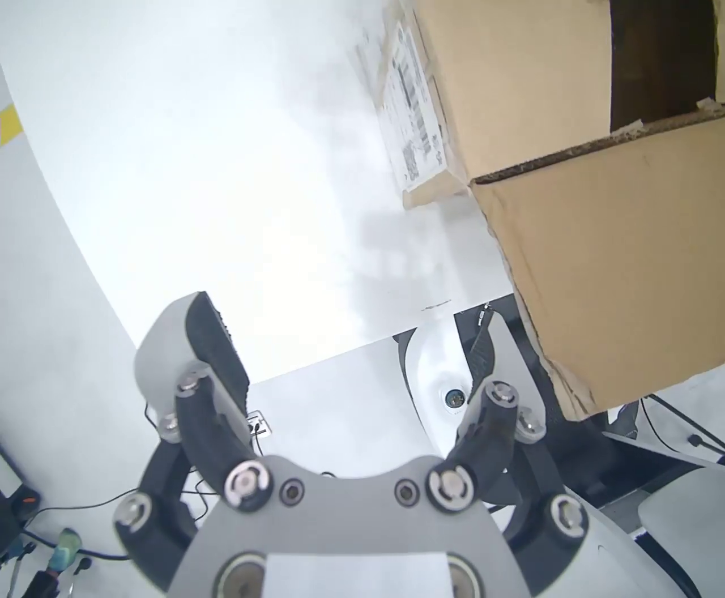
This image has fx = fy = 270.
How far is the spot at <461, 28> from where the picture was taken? 11.9cm
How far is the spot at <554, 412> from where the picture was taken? 64.4cm
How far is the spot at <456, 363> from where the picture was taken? 62.7cm
